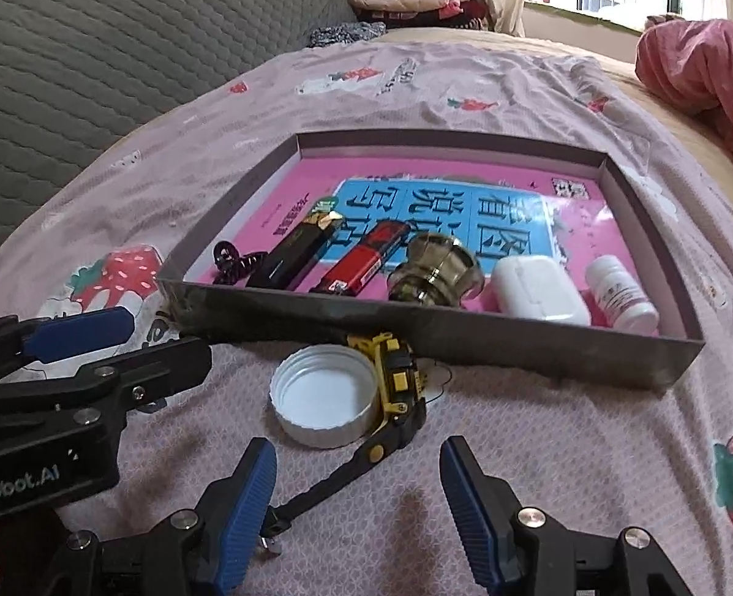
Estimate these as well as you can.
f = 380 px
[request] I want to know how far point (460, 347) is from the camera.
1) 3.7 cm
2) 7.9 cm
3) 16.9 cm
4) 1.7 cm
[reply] 3
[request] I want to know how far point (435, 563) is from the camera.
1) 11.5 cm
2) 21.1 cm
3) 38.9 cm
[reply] 1
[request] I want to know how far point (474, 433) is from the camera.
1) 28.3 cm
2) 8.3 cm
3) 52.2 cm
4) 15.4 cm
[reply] 4
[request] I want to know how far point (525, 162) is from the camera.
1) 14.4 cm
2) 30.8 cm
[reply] 2
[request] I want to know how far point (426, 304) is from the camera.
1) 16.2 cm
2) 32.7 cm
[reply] 1
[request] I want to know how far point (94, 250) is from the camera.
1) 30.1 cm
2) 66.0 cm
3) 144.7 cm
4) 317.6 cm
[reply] 1
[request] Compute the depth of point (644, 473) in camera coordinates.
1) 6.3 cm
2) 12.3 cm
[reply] 2
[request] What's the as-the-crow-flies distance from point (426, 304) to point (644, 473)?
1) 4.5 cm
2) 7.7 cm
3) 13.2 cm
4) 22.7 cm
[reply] 3
